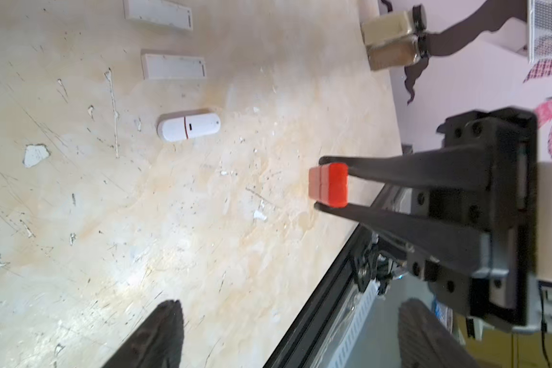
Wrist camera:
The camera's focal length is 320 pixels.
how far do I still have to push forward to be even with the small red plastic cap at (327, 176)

Around 6.6 centimeters to go.

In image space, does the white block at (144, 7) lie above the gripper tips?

Yes.

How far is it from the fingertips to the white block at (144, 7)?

23.1 centimeters.

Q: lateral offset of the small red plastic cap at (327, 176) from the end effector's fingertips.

1.9 centimeters to the right.

